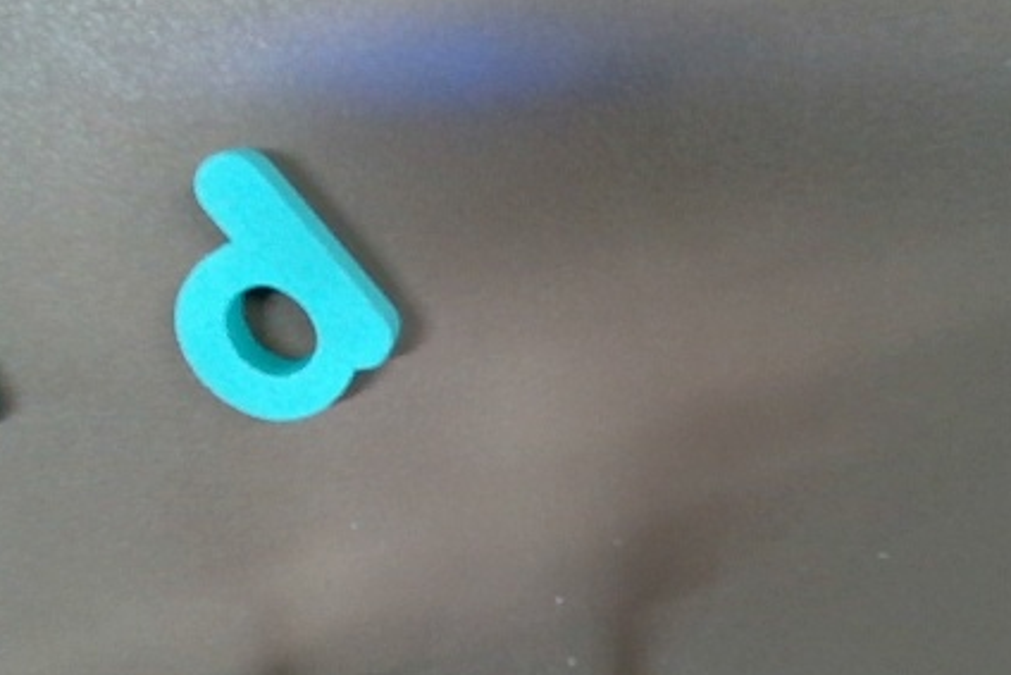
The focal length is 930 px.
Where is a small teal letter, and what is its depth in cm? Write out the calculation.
Position in the image: (282, 249)
Edges: (184, 353), (328, 232)
Size in pixels = sqrt((328 - 184)**2 + (353 - 232)**2) = 188 px
True size ~ 2.5 cm
Depth = focal length * true size / size in pixels = 930 * 2.5 / 188 = 12.4 cm
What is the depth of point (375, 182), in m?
0.117
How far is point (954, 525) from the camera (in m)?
0.138
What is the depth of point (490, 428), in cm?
13.1
